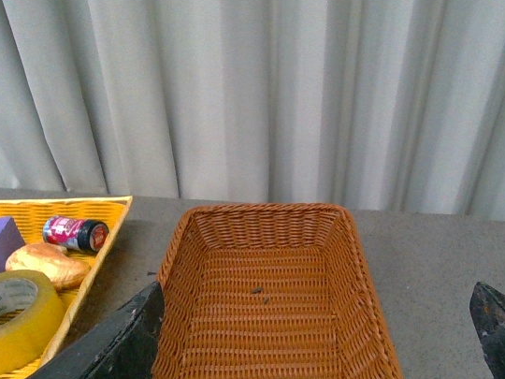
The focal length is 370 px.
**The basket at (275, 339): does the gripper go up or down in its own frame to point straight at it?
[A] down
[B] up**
A

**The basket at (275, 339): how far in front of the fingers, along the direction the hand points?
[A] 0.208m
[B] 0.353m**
A

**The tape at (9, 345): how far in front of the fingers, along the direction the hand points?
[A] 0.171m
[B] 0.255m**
A

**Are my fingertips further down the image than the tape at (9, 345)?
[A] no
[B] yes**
A

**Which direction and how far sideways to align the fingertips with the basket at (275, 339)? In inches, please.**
0.5in left

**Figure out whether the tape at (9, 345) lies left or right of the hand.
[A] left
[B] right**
A

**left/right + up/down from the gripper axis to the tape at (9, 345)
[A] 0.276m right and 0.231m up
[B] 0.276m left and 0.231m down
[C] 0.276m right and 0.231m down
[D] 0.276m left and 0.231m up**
B

